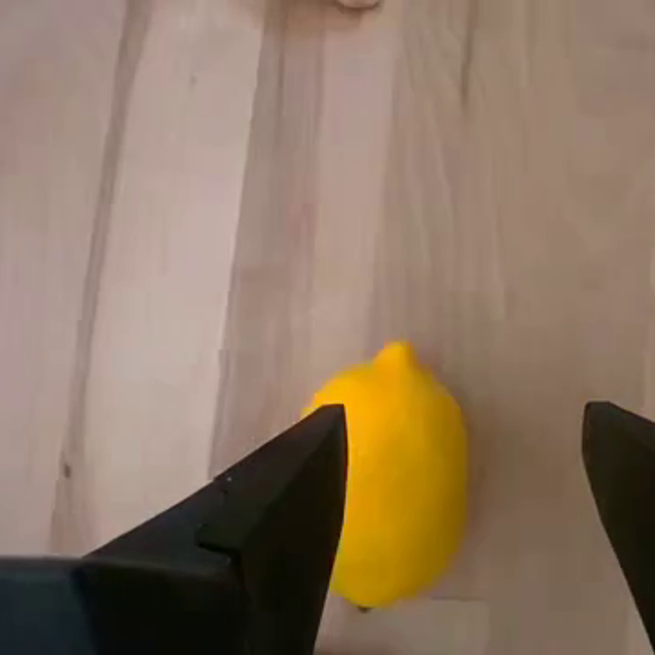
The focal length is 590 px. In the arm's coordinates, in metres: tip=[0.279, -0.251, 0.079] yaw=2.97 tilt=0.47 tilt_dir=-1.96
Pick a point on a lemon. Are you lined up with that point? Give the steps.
Lemon: at (404, 524)
Where the gripper would land: (429, 425)
Offset right in the picture ≈ -0.006 m
Offset up in the picture ≈ -0.024 m
Picture right, in the arm's axes = (cos(yaw), sin(yaw)) = (cos(2.97), sin(2.97)) = (-0.985, 0.171)
Picture up, in the arm's axes = (-sin(yaw), cos(yaw)) = (-0.171, -0.985)
Move = offset right * picture right + offset up * picture up = -0.006 * (-0.985, 0.171) + (-0.024) * (-0.171, -0.985) = (0.010, 0.023) m
Target = tip + move = (0.279, -0.251) + (0.010, 0.023) = (0.289, -0.228) m
Distance to move = sqrt(0.010^2 + 0.023^2) = 0.025 m
Lined up (within 0.02 m)? 0.025 >= 0.02, so no
